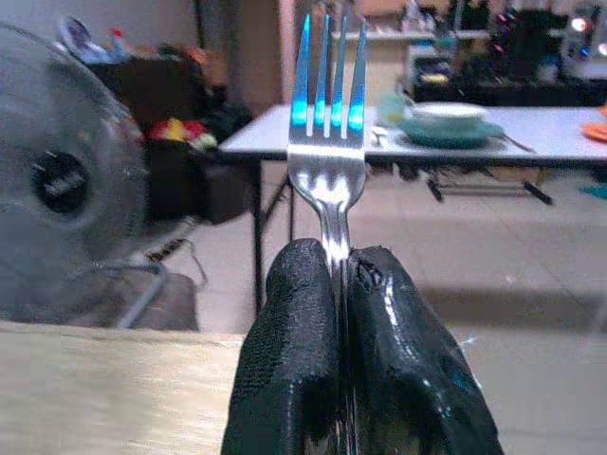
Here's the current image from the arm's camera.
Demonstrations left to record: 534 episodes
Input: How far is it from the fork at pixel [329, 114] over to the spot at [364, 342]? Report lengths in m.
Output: Roughly 0.085m in a straight line.
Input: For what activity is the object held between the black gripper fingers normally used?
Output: Eating
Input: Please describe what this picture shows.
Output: A metal fork is held upright between two black gripper fingers, with a blurred room behind it containing a white-topped table with dishes and a large round fan-like object on the left.
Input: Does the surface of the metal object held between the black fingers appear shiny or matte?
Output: Shiny
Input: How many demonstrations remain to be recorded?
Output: 534 episodes
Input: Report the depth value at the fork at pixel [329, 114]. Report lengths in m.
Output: Approximately 0.129m.
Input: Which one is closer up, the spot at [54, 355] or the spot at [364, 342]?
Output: The spot at [364, 342] is the nearer one.
